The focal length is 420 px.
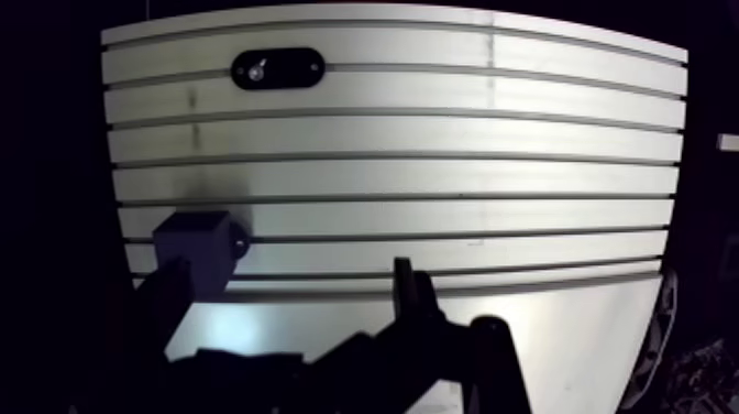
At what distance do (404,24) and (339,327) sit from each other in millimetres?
380

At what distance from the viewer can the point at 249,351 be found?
541 millimetres

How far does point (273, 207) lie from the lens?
49.0 cm

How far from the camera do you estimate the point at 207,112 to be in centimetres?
45.0

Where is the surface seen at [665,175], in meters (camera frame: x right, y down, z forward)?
(0.445, -0.063, 0.506)

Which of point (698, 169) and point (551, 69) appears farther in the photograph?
point (698, 169)

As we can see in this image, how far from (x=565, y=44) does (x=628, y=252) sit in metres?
0.318

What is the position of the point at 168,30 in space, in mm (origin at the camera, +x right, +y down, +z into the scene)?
(-228, -218, 415)

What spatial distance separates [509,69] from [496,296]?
28.9cm

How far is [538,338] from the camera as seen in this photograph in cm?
55.9

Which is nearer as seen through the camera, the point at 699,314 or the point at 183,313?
the point at 183,313

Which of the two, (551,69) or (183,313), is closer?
(183,313)

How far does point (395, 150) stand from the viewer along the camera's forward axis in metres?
0.477

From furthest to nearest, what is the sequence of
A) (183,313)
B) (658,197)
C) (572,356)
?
1. (572,356)
2. (658,197)
3. (183,313)

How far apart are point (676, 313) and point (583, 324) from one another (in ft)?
5.843

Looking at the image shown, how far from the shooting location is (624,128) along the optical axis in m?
0.483

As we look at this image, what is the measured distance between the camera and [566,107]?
0.469 metres

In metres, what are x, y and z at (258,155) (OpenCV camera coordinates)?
(-0.123, -0.073, 0.475)

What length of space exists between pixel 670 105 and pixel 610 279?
27.3 centimetres

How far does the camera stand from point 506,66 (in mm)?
451

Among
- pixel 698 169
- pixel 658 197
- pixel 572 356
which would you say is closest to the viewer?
pixel 658 197

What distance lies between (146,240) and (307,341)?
252mm

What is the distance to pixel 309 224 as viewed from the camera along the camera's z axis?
499 mm
